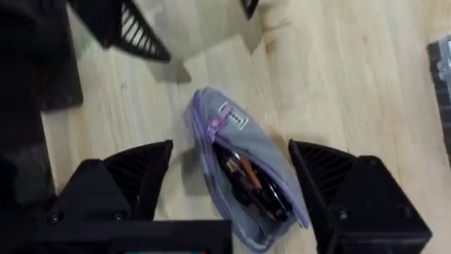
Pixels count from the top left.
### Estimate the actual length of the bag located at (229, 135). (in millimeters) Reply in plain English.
Maybe 227 mm.

